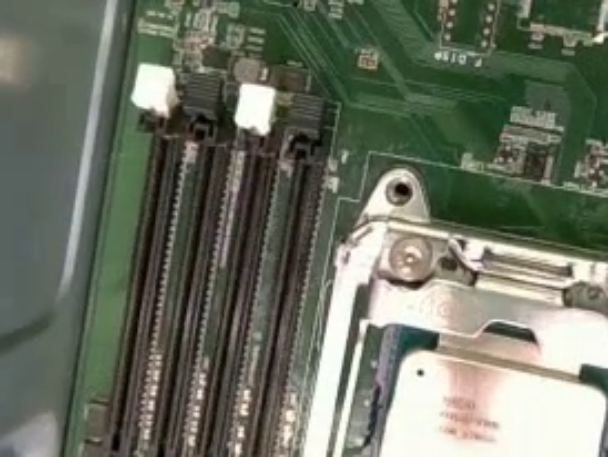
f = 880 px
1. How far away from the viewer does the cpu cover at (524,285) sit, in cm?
About 17.4 cm from the camera.
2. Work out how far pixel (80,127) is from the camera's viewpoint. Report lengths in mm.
About 182 mm from the camera.
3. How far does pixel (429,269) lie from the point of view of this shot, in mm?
Around 176 mm.
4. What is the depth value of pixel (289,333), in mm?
I'd say 188 mm.
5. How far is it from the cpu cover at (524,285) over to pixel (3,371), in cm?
They're about 10.1 cm apart.
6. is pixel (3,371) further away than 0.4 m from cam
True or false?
False
